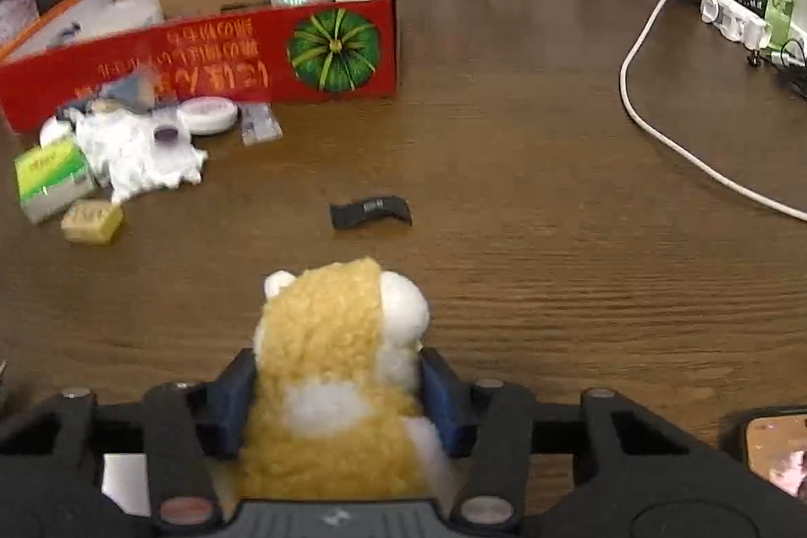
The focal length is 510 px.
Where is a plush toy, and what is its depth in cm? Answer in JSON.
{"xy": [337, 363], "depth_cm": 12.0}
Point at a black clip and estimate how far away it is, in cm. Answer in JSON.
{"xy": [372, 214], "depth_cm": 24.2}
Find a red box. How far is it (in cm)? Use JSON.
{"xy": [214, 68], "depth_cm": 31.6}
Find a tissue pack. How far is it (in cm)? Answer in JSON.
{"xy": [52, 174], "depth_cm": 28.2}
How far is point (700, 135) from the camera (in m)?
0.268
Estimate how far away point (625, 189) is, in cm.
24.1
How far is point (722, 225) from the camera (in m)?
0.213
